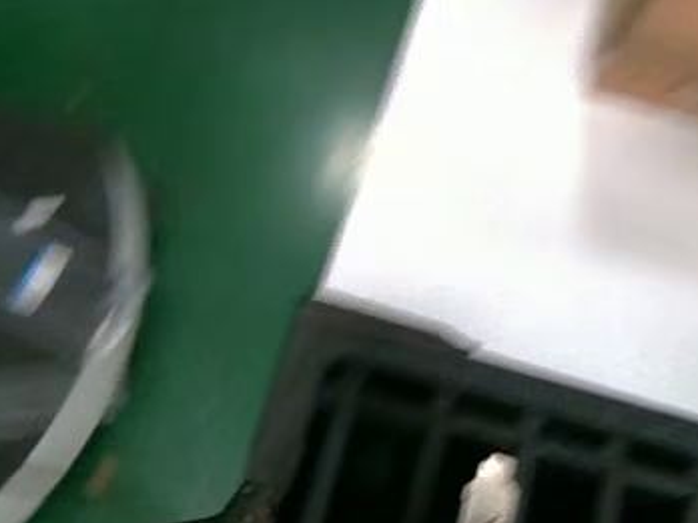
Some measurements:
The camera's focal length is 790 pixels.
At what distance from the camera does the surface at (668,47) appear?
[A] 12.7 in [B] 18.6 in
Answer:
B
At what distance from the camera does the surface at (1,3) appear?
[A] 70.0 in [B] 138.9 in [C] 49.7 in [D] 98.6 in
Answer:
C
At what distance from the camera does the surface at (241,137) appear?
[A] 25.6 in [B] 166.4 in [C] 47.8 in [D] 89.2 in
Answer:
C
At what distance from the camera does the surface at (215,357) appear?
[A] 22.8 in [B] 11.8 in [C] 43.8 in [D] 84.3 in
Answer:
C
At what distance from the camera does the surface at (556,269) appear?
[A] 78.5 in [B] 9.8 in [C] 19.7 in [D] 39.3 in
Answer:
C
At what distance from the camera does the surface at (532,401) appear?
[A] 6.6 in [B] 12.7 in [C] 46.6 in [D] 24.3 in
Answer:
B
Depth estimate for the surface at (588,467), please.
[A] 28.8 in [B] 42.5 in [C] 13.2 in [D] 19.5 in
Answer:
C
